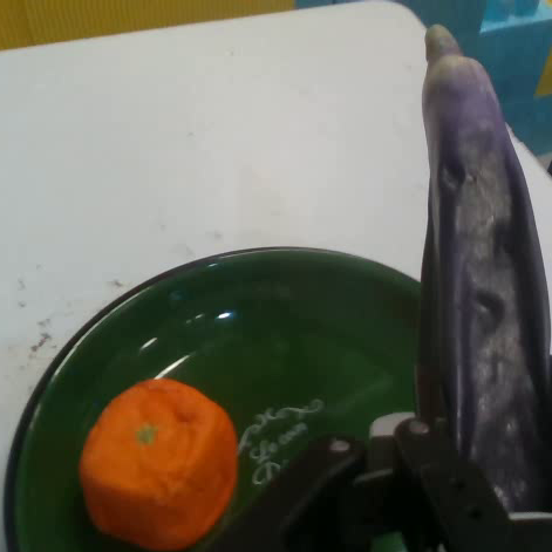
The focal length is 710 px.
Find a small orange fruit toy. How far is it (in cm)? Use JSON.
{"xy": [159, 463], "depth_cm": 28.0}
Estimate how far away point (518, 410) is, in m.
0.163
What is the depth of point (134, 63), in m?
0.523
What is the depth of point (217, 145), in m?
0.475
